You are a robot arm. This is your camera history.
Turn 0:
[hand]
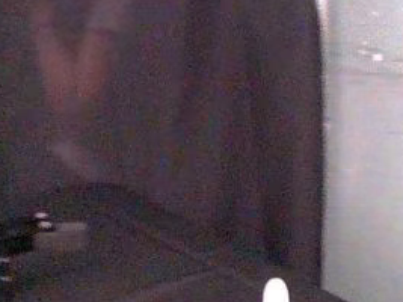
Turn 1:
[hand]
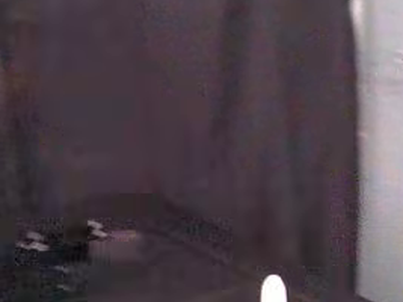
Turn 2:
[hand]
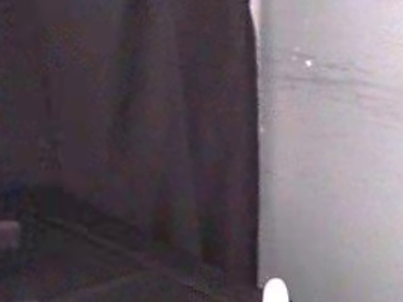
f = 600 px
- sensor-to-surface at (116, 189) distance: 92.7 centimetres
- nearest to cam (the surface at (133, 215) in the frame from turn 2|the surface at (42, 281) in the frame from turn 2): The surface at (42, 281) in the frame from turn 2
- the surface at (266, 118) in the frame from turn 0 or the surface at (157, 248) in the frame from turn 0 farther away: The surface at (266, 118) in the frame from turn 0
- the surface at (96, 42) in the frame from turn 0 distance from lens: 82.3 centimetres
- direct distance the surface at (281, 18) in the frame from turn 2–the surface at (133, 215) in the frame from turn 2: 38.0 centimetres
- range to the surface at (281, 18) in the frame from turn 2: 88.4 centimetres
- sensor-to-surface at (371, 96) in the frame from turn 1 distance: 88.4 centimetres
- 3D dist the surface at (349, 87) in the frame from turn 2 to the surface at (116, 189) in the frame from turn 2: 38.2 centimetres
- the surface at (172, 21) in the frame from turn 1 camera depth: 83.0 centimetres
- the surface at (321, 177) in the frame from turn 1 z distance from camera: 90.1 centimetres
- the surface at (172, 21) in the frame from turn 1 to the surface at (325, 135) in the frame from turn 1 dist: 27.9 centimetres
